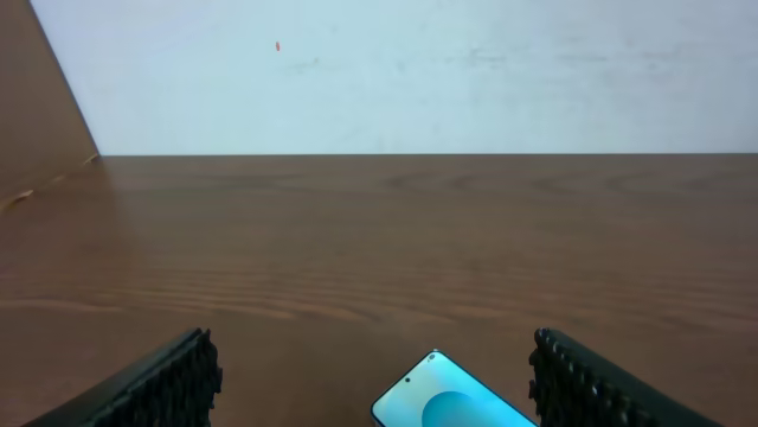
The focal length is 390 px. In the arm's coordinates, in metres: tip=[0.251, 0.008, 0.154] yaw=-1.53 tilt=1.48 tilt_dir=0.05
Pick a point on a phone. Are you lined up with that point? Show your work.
Phone: pixel (438, 397)
Where the gripper would land, going straight down: below the picture
Error right in the picture: about 0.034 m
Error up in the picture: about 0.090 m
Picture right, in the arm's axes = (cos(yaw), sin(yaw)) = (cos(-1.53), sin(-1.53)) = (0.041, -0.999)
Picture up, in the arm's axes = (-sin(yaw), cos(yaw)) = (0.999, 0.041)
Move = error right * picture right + error up * picture up = 0.034 * (0.041, -0.999) + 0.090 * (0.999, 0.041) = (0.091, -0.030) m
New position = tip + move = (0.251, 0.008) + (0.091, -0.030) = (0.342, -0.022) m
Distance to move = sqrt(0.091^2 + (-0.030)^2) = 0.096 m
Lined up (within 0.02 m)? 0.096 >= 0.02, so no
